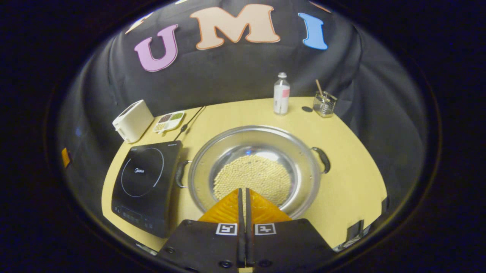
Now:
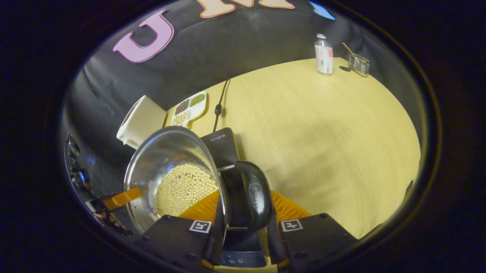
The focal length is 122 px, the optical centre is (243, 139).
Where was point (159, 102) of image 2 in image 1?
[151, 109]
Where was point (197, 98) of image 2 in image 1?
[177, 115]
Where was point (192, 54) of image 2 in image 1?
[184, 79]
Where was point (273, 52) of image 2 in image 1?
[245, 89]
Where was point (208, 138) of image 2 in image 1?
[167, 144]
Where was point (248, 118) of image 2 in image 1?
[198, 138]
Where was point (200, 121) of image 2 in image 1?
[171, 132]
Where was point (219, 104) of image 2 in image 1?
[186, 124]
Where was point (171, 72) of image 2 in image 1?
[166, 89]
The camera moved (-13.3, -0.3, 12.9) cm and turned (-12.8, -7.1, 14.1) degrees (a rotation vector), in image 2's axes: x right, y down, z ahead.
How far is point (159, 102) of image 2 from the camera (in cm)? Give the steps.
Same point in image 1: (151, 109)
Lens distortion: too large to triangulate
Depth ≈ 46.7 cm
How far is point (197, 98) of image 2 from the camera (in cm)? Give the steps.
Same point in image 1: (177, 115)
Lens distortion: too large to triangulate
Depth ≈ 43.2 cm
